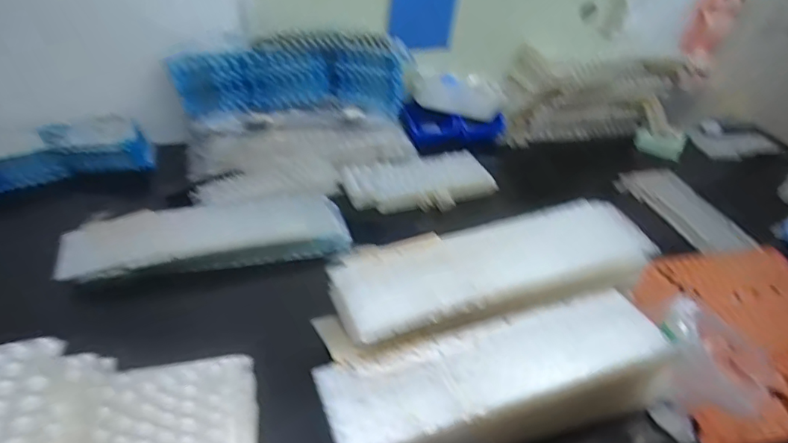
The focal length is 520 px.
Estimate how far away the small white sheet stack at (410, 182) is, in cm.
109.7
